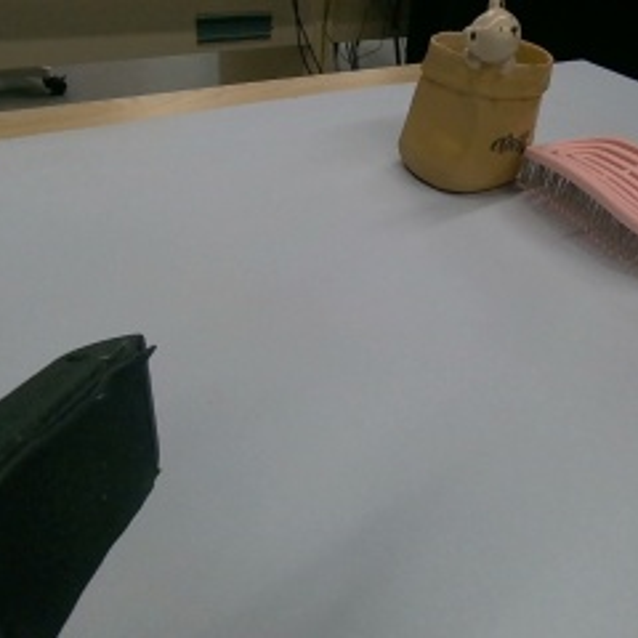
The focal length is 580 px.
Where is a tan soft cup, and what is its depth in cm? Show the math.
Location: (477, 105)
Edge pixels: (450, 188), (488, 64)
Size in pixels = √((488 − 450)² + (188 − 64)²) = 130 px
True size ≈ 7.1 cm
Distance from the camera = focal length × true size ÷ size in pixels = 580 × 7.1 ÷ 130 = 31.7 cm
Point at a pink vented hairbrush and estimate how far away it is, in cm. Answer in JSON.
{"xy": [631, 198], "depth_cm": 31.2}
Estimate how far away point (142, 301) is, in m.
0.241
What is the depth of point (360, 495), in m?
0.182
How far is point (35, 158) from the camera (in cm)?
32.4
